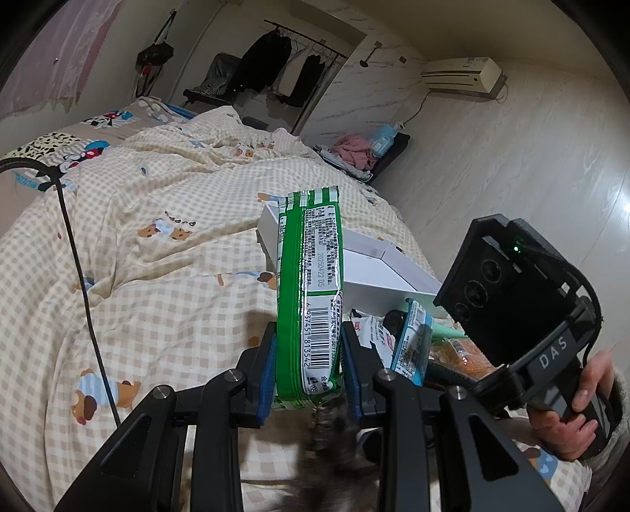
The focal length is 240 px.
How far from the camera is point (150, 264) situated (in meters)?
0.24

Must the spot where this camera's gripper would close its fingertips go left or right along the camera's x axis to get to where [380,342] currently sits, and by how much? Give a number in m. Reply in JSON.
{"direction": "right", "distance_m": 0.061}

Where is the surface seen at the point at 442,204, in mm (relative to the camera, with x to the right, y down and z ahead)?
(694, -335, 1086)

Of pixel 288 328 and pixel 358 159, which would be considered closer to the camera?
pixel 288 328

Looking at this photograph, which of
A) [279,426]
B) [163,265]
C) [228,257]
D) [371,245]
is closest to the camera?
[279,426]

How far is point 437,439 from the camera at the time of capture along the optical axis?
0.06 metres

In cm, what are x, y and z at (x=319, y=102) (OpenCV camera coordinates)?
(9.4, -147.0, 177.4)

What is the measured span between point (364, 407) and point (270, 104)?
2.78 meters

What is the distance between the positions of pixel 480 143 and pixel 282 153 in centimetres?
102.9

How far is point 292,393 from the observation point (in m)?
0.09

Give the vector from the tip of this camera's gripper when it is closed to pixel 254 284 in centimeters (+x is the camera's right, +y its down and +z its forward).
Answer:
(-5.4, -2.0, 10.9)

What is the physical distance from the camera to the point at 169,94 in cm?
175.8

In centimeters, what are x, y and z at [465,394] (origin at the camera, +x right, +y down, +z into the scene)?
(5.3, 4.2, 6.1)

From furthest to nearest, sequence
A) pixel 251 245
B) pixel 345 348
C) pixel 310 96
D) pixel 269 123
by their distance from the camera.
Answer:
pixel 269 123 → pixel 310 96 → pixel 251 245 → pixel 345 348

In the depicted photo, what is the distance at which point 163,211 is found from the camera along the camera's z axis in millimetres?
301

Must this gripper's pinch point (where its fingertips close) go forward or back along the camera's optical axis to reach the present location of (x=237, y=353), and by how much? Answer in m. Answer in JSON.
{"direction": "forward", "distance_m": 0.040}

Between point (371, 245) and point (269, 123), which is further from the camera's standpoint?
point (269, 123)

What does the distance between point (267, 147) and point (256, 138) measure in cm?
7.7

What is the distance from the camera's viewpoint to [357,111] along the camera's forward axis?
182.2 centimetres

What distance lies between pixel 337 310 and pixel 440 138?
161.2 cm

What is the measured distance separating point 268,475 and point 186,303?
17.1 centimetres

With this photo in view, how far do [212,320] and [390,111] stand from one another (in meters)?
2.37

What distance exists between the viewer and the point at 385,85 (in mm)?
1647

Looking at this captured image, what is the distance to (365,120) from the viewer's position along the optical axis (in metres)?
1.88

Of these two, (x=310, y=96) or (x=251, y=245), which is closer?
(x=251, y=245)

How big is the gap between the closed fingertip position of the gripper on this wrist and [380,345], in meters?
0.09

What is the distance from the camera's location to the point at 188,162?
1.567ft
